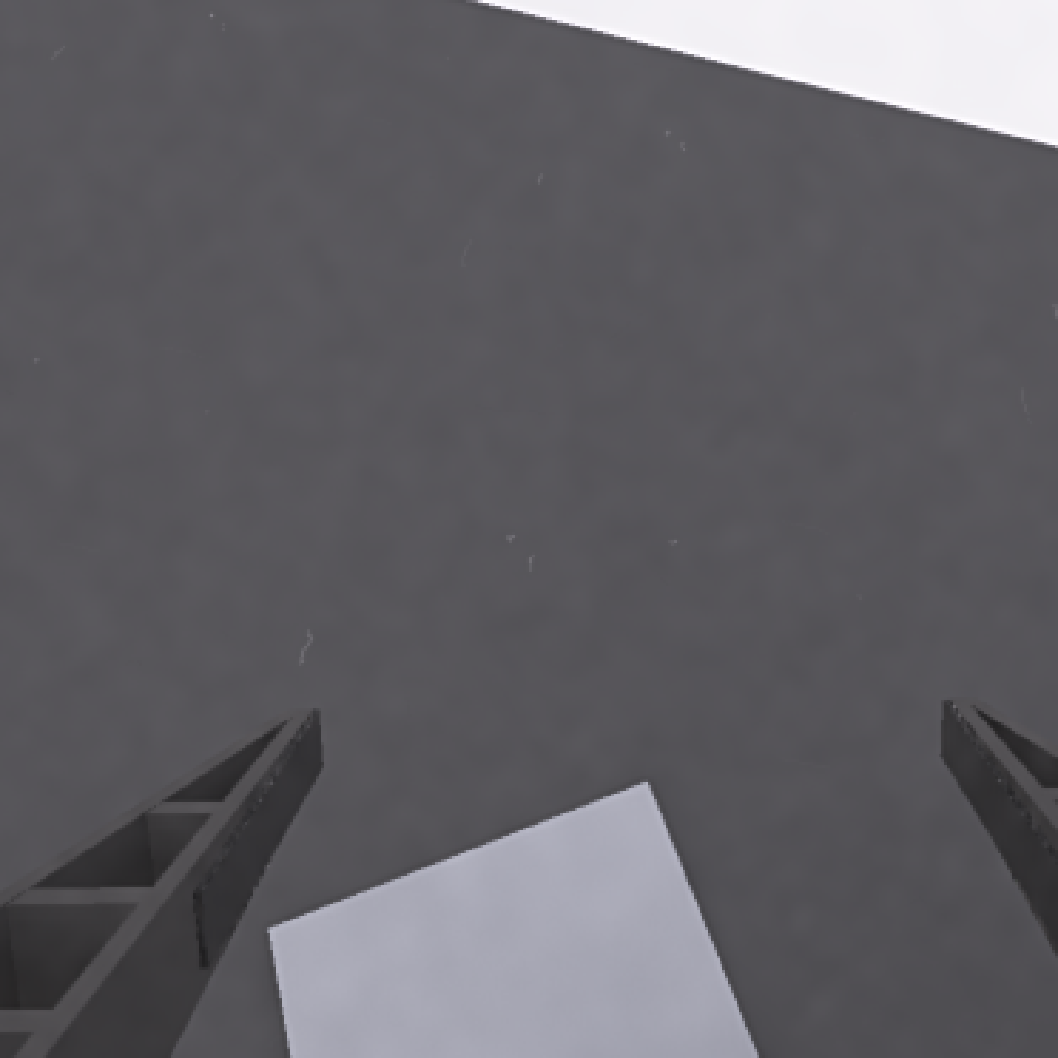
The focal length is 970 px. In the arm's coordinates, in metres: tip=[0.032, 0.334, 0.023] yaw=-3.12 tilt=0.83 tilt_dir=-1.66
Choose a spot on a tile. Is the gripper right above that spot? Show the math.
Tile: at (519, 971)
Where the gripper would land if lowered straight down: (568, 913)
Offset right in the image ≈ -0.010 m
Offset up in the image ≈ -0.011 m
Image right, in the arm's axes = (cos(yaw), sin(yaw)) = (cos(-3.12), sin(-3.12)) = (-1.000, -0.022)
Image up, in the arm's axes = (-sin(yaw), cos(yaw)) = (0.022, -1.000)
Move = offset right · image right + offset up · image up = -0.010 · (-1.000, -0.022) + (-0.011) · (0.022, -1.000) = (0.010, 0.011) m
Target = tip + move = (0.032, 0.334) + (0.010, 0.011) = (0.042, 0.345) m
Length of the move = √(0.010² + 0.011²) = 0.015 m
Lined up (within 0.02 m)? 0.015 < 0.02, so yes
